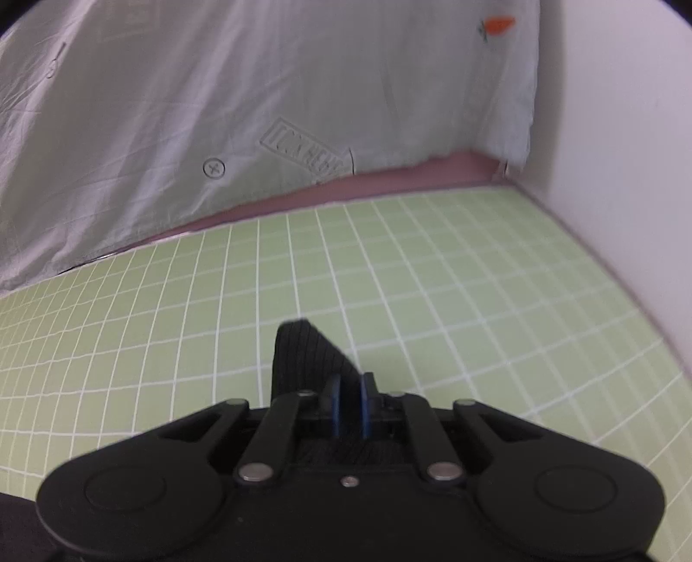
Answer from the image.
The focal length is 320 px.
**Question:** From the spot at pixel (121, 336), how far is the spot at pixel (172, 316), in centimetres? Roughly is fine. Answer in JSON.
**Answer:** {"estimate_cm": 7}

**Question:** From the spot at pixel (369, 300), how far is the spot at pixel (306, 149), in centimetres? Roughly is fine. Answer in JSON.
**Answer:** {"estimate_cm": 21}

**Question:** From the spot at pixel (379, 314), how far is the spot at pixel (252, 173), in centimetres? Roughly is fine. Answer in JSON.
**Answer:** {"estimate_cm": 24}

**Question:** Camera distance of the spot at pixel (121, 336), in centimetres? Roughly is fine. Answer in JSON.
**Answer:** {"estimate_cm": 27}

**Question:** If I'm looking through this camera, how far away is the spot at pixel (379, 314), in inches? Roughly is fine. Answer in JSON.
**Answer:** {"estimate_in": 11}

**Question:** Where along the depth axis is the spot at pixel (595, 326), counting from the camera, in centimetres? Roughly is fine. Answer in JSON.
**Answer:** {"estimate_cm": 25}

